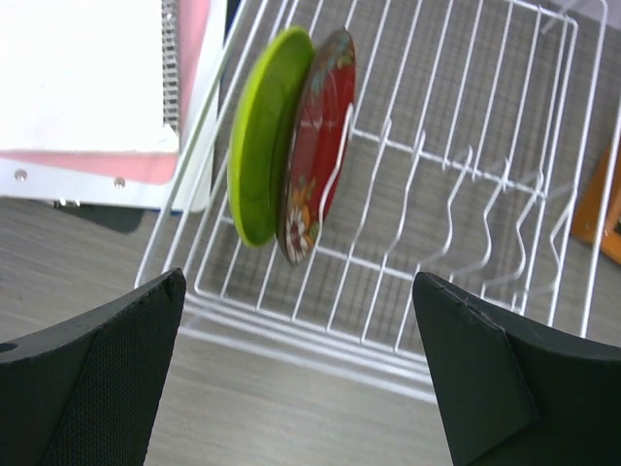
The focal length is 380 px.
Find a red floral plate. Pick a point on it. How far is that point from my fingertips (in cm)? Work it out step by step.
Where the fingertips would meet: at (302, 281), depth ≈ 14.9 cm
Red floral plate: at (320, 147), depth ≈ 26.8 cm
Ahead = object depth − fingertip depth = 26.8 − 14.9 = 11.9 cm
Right of the fingertips ≈ 1.0 cm
Down from the fingertips ≈ -8.0 cm
Distance = √(ahead² + right² + down²) = √(11.9² + 1.0² + (-8.0)²) = 14.4 cm
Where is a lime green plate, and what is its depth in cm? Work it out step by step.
Location: (257, 135)
Opposite edges: (241, 241), (285, 29)
Apparent span = √((285 − 241)² + (241 − 29)²) = 217 px
Actual span ≈ 12.6 cm
Distance = focal length × actual span ÷ apparent span = 380 × 12.6 ÷ 217 = 22.1 cm
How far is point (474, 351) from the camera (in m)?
0.098
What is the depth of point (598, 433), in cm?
6.2
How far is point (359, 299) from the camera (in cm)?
33.4
